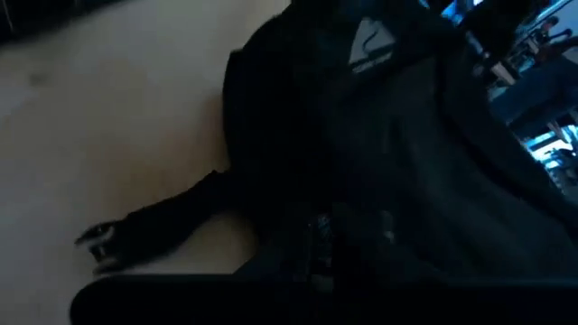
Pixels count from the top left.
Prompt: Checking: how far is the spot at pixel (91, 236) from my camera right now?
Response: 5.5 inches

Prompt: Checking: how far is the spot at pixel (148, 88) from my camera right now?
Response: 7.8 inches

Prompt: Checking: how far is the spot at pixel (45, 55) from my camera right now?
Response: 6.7 inches

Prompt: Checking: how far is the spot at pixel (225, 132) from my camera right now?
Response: 8.4 inches

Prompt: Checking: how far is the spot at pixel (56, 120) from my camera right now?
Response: 6.1 inches

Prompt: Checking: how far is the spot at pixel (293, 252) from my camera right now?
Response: 2.6 inches

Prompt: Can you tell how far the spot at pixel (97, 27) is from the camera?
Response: 7.8 inches

